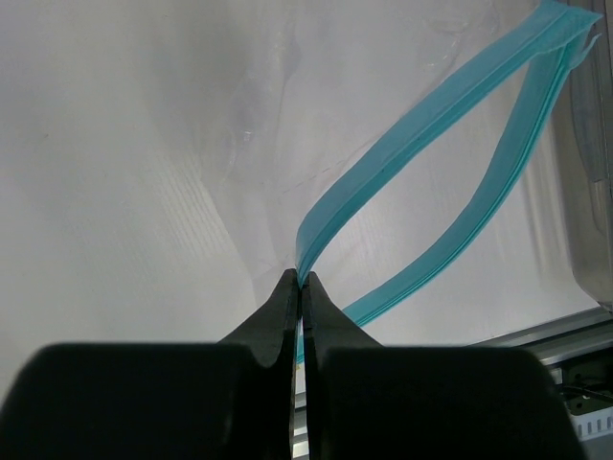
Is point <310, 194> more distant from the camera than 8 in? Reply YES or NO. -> YES.
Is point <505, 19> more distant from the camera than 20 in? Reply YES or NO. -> NO.
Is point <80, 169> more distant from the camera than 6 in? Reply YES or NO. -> YES.
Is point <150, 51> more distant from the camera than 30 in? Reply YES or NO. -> NO.
